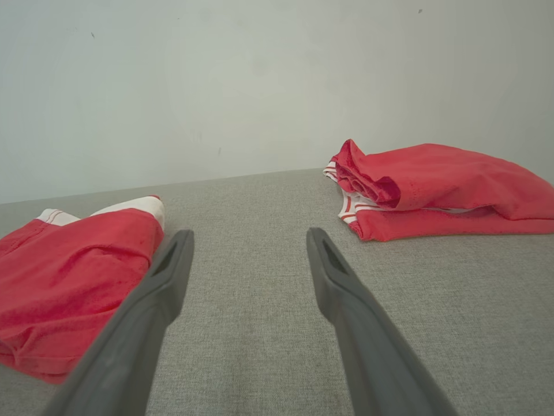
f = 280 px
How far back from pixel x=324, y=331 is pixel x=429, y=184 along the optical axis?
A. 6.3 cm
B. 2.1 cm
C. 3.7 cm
A
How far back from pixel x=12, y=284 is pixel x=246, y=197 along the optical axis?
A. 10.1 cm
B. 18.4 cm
B
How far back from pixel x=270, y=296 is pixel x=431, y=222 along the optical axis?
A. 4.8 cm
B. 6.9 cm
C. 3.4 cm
A
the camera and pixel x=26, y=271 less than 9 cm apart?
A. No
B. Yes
A
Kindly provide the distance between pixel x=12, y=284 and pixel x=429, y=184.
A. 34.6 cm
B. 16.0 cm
A
